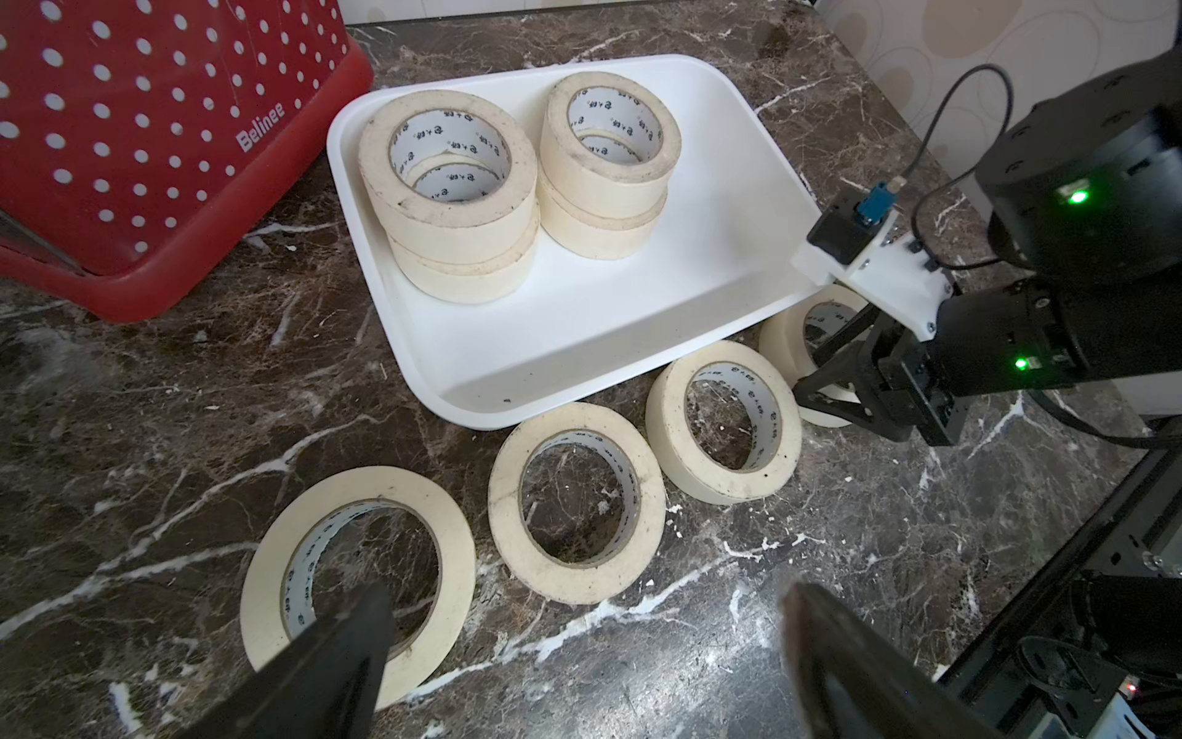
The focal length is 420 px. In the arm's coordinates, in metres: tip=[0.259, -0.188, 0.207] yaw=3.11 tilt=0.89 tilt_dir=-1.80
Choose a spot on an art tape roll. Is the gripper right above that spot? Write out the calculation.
Art tape roll: at (585, 424)
Where the gripper would land: (523, 574)
Gap right in the image ≈ 0.037 m
Gap up in the image ≈ 0.085 m
Image right, in the arm's axes = (cos(yaw), sin(yaw)) = (cos(3.11), sin(3.11)) = (-1.000, 0.032)
Image up, in the arm's axes = (-sin(yaw), cos(yaw)) = (-0.032, -1.000)
Move = gap right × image right + gap up × image up = 0.037 × (-1.000, 0.032) + 0.085 × (-0.032, -1.000) = (-0.040, -0.084) m
Target = tip + move = (0.259, -0.188) + (-0.040, -0.084) = (0.219, -0.272) m
Length of the move = √((-0.040)² + (-0.084)²) = 0.093 m
Lined up (within 0.02 m)? 0.093 ≥ 0.02, so no
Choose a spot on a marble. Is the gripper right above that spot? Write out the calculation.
Marble: at (174, 422)
Where the gripper would land: (523, 574)
Gap right in the image ≈ -0.221 m
Gap up in the image ≈ 0.083 m
Image right, in the arm's axes = (cos(yaw), sin(yaw)) = (cos(3.11), sin(3.11)) = (-1.000, 0.032)
Image up, in the arm's axes = (-sin(yaw), cos(yaw)) = (-0.032, -1.000)
Move = gap right × image right + gap up × image up = -0.221 × (-1.000, 0.032) + 0.083 × (-0.032, -1.000) = (0.218, -0.090) m
Target = tip + move = (0.259, -0.188) + (0.218, -0.090) = (0.477, -0.278) m
Length of the move = √(0.218² + (-0.090)²) = 0.236 m
Lined up (within 0.02 m)? 0.236 ≥ 0.02, so no
